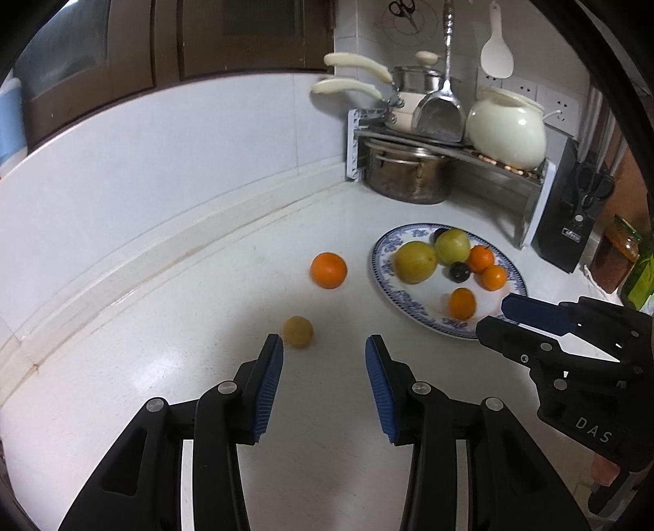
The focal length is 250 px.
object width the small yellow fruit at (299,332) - 30 millimeters
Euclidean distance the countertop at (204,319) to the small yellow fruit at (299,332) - 113 millimeters
